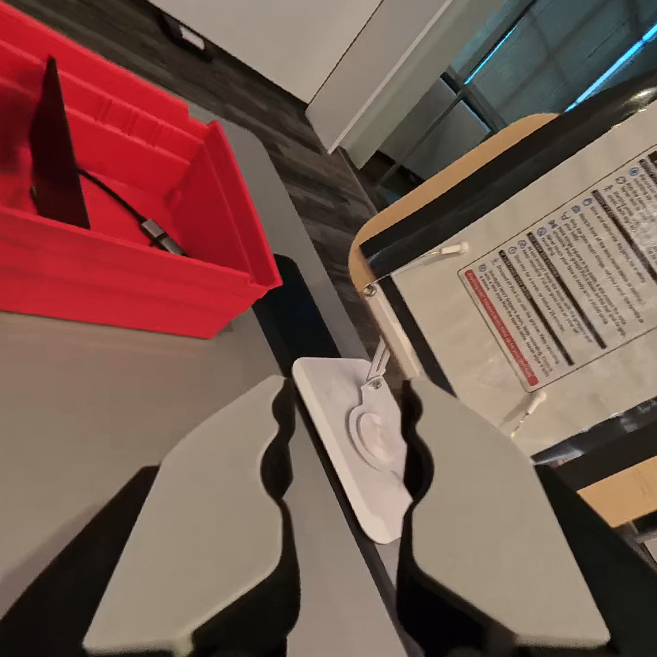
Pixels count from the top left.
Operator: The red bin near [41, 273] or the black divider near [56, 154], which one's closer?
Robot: the red bin
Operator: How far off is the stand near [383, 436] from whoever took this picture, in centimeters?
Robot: about 53 cm
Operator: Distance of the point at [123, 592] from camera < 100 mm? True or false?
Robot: true
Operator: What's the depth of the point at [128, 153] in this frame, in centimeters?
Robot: about 50 cm
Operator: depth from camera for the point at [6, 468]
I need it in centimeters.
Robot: about 28 cm
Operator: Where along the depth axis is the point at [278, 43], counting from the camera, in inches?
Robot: about 127 in
